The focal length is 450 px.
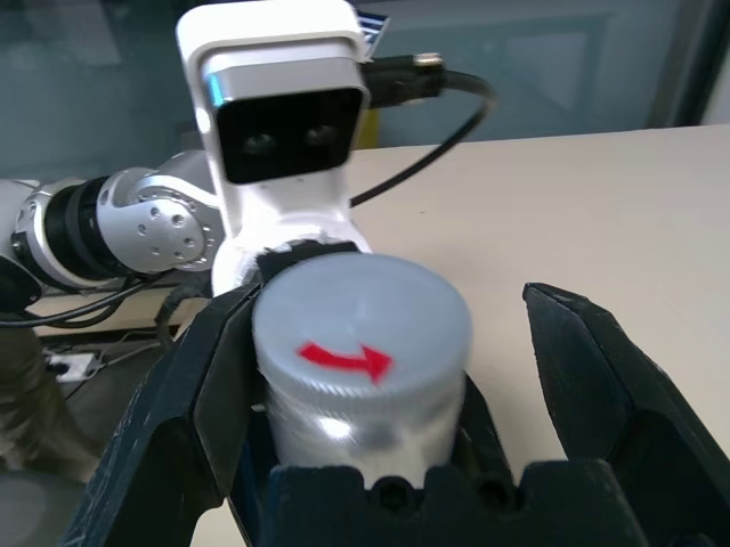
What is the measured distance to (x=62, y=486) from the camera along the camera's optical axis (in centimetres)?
45.6

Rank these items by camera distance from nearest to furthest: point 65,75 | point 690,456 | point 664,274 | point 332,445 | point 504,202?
point 690,456, point 332,445, point 664,274, point 504,202, point 65,75

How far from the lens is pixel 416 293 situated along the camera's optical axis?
0.105 m

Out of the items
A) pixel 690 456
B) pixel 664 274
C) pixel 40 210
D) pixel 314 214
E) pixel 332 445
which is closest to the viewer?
pixel 690 456

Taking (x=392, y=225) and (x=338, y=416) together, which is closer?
(x=338, y=416)

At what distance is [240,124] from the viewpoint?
0.422 ft

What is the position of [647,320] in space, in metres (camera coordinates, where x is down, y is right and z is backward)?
(0.036, 0.219, -0.336)

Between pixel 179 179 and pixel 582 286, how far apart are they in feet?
1.069

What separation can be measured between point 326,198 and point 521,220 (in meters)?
0.363

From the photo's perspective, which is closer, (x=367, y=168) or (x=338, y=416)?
(x=338, y=416)

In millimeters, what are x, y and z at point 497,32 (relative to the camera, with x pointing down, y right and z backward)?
(-578, 335, -1063)

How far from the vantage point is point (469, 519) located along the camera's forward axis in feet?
0.181

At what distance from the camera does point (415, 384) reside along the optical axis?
9.0 cm

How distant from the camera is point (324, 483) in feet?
0.197

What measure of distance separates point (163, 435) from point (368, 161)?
2.122 feet

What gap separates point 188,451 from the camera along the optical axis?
0.075 m

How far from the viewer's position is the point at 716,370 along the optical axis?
0.952 ft

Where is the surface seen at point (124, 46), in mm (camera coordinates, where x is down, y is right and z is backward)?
(-530, -542, -1034)

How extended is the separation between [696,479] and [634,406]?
0.013 metres

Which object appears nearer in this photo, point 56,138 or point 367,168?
point 367,168

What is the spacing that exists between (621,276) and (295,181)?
33.7cm

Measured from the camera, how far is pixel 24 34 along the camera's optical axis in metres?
1.010

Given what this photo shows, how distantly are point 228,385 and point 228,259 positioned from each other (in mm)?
89
